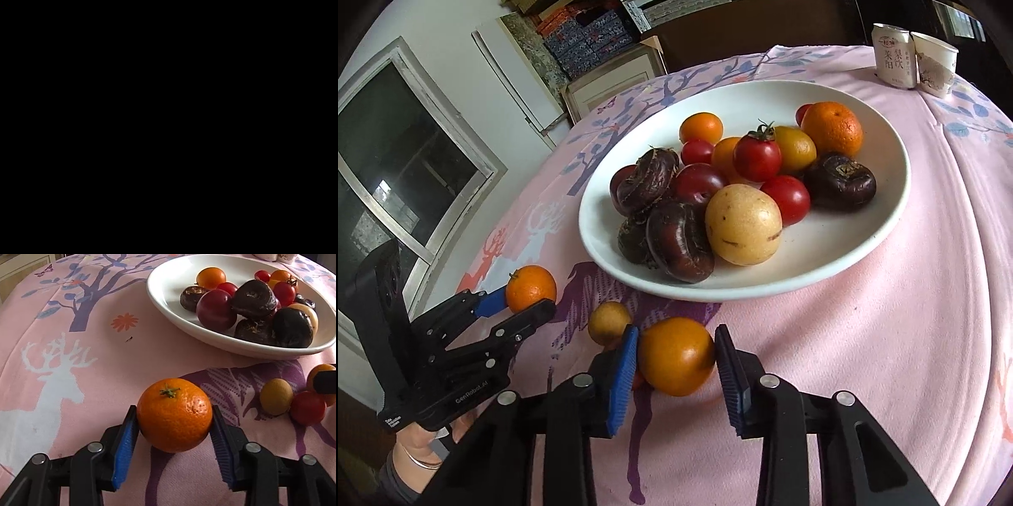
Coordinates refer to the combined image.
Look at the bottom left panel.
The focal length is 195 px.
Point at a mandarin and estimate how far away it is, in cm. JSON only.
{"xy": [174, 415], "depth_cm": 9.7}
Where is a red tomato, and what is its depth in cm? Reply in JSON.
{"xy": [307, 408], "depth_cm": 12.5}
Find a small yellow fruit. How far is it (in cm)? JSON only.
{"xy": [276, 397], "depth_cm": 13.3}
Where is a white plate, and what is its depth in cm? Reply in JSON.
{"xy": [173, 303], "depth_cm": 22.7}
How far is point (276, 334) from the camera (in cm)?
15.8
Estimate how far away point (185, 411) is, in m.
0.10
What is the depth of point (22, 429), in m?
0.12
